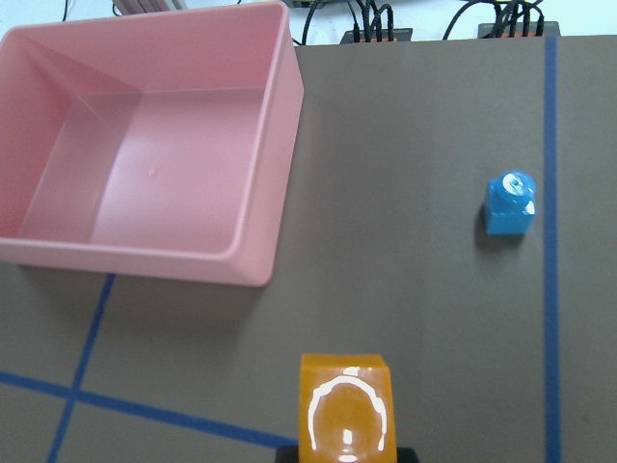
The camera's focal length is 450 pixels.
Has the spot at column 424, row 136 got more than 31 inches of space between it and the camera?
nope

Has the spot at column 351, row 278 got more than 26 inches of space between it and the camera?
nope

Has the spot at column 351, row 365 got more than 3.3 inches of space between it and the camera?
yep

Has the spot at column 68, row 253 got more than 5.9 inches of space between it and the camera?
yep

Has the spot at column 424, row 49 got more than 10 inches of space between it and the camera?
yep

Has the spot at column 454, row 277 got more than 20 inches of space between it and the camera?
nope

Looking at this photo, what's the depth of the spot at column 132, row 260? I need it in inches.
Maybe 13.6 inches.

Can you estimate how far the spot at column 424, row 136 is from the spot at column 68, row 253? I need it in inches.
Somewhere around 12.8 inches.

